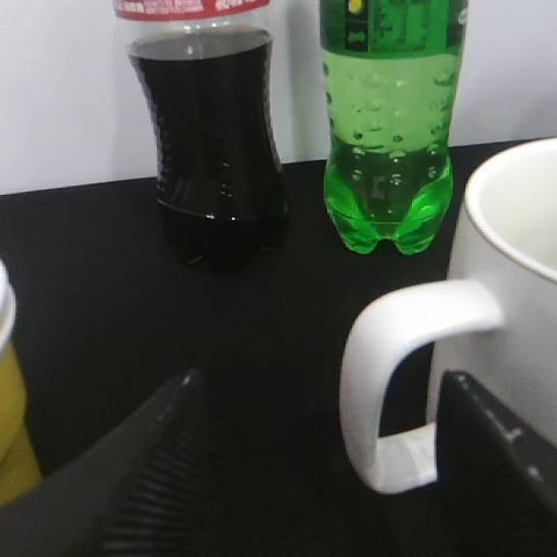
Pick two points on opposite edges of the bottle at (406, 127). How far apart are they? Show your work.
Physical size ≈ 5.1 cm
Edges: (331, 127), (448, 127)
Apparent size = 448 − 331 = 117 px
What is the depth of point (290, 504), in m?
0.17
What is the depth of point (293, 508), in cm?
16.6
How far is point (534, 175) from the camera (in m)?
0.16
